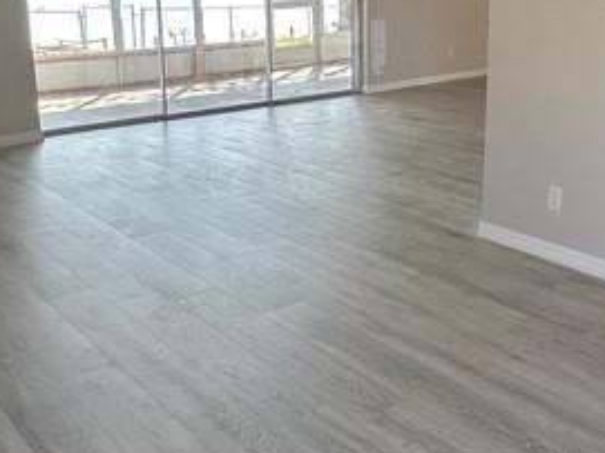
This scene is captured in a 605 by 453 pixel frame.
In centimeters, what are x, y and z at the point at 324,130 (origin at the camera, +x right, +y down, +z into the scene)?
(21, -88, 668)

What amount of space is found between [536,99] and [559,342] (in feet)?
4.01

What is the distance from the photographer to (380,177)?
5256 mm

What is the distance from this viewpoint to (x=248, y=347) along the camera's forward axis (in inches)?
118

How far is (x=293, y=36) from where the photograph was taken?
8.20 m

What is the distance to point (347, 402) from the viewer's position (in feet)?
8.61

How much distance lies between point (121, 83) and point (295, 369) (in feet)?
18.7

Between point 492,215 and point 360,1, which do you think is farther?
point 360,1

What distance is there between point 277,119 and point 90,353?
445cm

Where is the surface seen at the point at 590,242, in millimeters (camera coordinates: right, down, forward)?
(1368, 67, 3506)

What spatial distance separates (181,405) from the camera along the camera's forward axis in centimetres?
265

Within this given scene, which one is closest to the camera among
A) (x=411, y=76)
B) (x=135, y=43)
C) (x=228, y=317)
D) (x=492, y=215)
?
(x=228, y=317)

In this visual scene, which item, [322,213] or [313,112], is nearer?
[322,213]

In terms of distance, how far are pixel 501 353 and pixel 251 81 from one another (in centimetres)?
588

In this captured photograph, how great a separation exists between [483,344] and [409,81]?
6.34m

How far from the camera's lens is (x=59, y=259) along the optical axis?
390 cm

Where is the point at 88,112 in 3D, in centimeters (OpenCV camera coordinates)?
(-208, -114, 736)

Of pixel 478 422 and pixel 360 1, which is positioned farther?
pixel 360 1

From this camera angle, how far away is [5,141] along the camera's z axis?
6339 millimetres

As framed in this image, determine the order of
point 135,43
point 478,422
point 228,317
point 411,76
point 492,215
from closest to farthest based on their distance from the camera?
1. point 478,422
2. point 228,317
3. point 492,215
4. point 135,43
5. point 411,76

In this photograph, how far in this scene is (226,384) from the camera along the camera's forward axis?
2.76 meters

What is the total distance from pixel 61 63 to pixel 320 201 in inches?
155

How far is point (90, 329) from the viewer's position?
10.5 feet
